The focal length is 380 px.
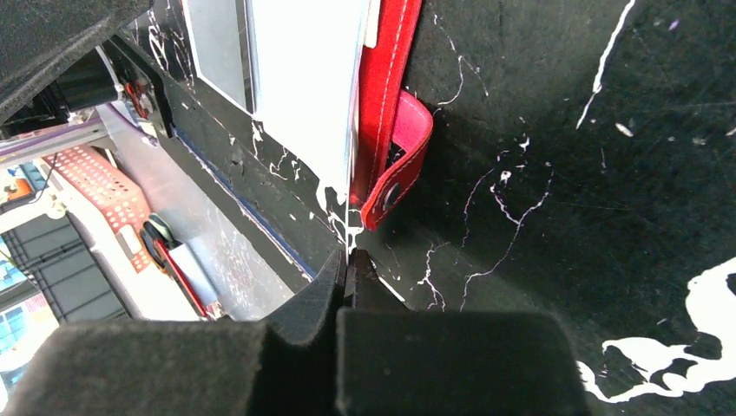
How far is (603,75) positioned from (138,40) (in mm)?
358

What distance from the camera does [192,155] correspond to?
14.05 inches

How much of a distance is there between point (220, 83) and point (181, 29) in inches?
2.61

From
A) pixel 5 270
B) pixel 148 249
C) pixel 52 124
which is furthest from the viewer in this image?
pixel 5 270

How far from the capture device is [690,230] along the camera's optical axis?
0.091 metres

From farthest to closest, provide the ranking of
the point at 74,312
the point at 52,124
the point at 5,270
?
the point at 5,270 > the point at 74,312 > the point at 52,124

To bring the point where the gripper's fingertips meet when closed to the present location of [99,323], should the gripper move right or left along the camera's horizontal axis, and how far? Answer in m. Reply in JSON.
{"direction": "left", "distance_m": 0.016}

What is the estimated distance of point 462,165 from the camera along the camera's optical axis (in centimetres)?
13.2

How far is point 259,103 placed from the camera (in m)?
0.192

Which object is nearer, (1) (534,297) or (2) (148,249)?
(1) (534,297)

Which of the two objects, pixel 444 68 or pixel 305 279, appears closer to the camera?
pixel 444 68

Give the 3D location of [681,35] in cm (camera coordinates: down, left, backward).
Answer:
(-3.6, -6.3, -7.5)

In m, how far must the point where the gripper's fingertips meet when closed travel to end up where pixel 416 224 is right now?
0.035

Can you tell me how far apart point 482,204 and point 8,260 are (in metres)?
3.017

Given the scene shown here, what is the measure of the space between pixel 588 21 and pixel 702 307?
7.9 cm

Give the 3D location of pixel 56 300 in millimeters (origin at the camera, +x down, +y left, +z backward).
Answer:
(502, 1770, -2111)

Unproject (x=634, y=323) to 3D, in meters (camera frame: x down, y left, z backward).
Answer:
(0.034, -0.081, -0.113)

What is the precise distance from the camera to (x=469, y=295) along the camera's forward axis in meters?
0.162

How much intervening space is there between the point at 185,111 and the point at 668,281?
0.344 meters

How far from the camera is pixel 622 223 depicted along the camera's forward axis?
10.2 cm

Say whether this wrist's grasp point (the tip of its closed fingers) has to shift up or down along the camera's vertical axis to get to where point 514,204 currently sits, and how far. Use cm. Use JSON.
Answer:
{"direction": "up", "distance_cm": 2.0}

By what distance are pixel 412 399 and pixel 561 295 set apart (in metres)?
0.117

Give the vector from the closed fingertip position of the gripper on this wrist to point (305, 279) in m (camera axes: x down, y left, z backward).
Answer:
(0.035, 0.041, -0.141)

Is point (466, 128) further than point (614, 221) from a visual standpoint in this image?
Yes

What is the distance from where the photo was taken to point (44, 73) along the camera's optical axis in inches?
4.21

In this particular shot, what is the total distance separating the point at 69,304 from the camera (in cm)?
210.5

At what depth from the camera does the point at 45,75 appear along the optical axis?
0.353 feet
